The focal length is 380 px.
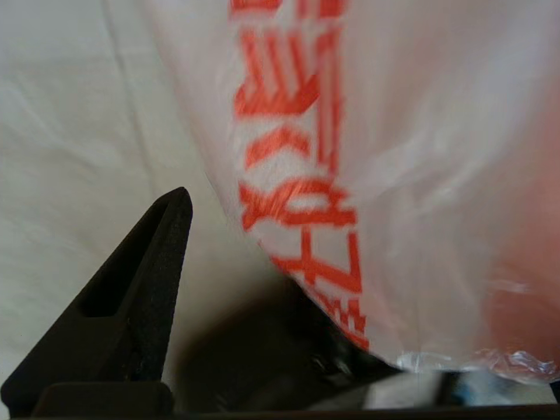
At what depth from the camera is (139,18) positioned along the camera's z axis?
34.8 cm

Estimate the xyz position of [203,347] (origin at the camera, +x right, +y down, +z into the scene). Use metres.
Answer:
(-0.110, 0.197, 0.548)

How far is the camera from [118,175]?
420mm

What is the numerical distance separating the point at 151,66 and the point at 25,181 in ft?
0.564

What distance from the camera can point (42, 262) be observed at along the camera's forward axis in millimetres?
446

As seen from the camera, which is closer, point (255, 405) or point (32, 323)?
point (255, 405)

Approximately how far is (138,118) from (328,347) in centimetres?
30.8

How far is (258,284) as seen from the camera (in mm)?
579

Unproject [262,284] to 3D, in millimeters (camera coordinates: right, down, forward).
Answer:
(-28, 114, 581)

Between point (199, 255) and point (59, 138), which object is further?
point (199, 255)

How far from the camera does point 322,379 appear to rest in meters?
0.378

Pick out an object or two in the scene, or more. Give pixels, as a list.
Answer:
- bag (424, 146)

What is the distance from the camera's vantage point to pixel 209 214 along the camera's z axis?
0.483m

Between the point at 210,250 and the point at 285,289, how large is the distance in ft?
0.500

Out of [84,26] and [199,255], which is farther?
[199,255]

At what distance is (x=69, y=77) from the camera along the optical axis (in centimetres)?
35.6

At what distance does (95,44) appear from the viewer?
1.145ft

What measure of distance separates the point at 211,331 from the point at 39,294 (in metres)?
0.239
